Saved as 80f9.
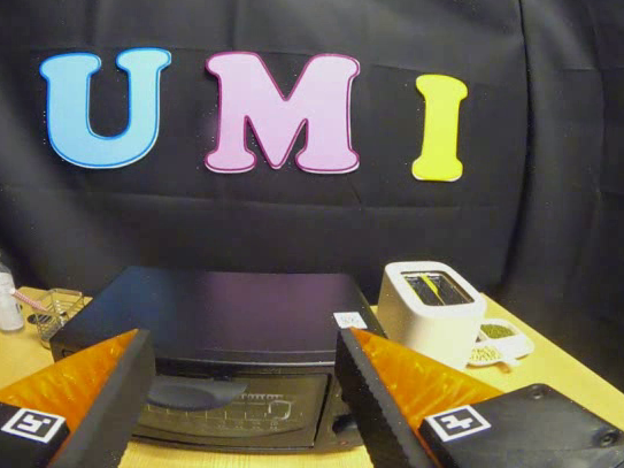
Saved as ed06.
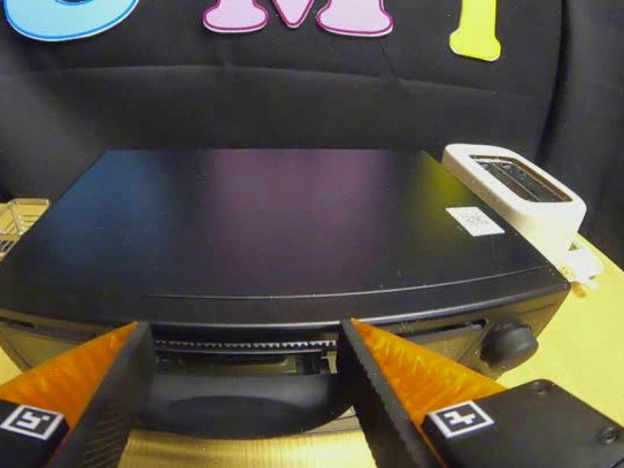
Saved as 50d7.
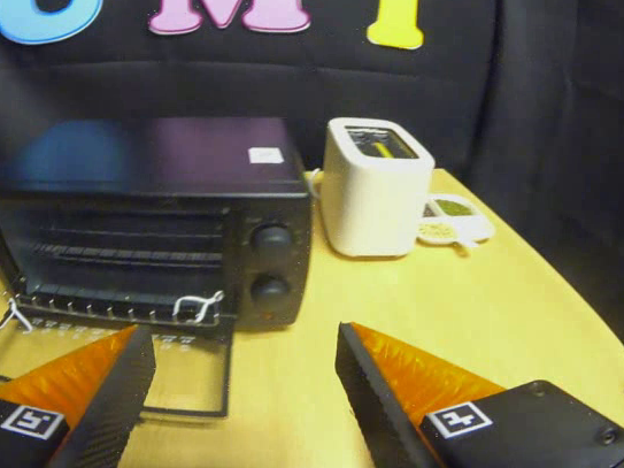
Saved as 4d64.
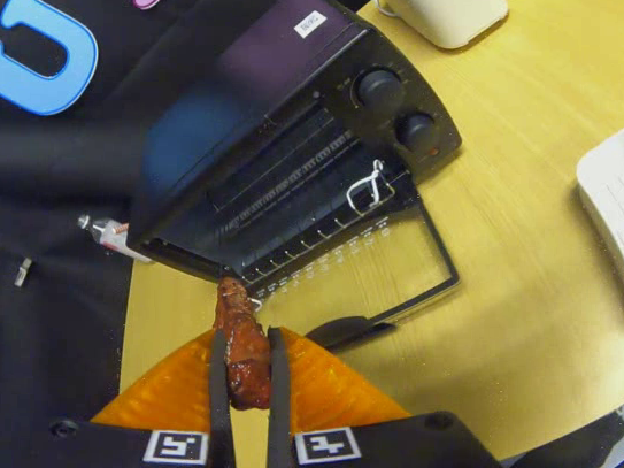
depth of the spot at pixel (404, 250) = 0.384 m.
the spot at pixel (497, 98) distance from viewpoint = 0.359 m.
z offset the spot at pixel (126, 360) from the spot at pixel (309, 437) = 0.631 m.
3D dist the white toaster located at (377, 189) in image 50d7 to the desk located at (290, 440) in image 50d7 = 0.342 m.
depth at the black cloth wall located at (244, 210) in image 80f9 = 0.848 m.
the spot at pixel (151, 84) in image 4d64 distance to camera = 0.742 m.
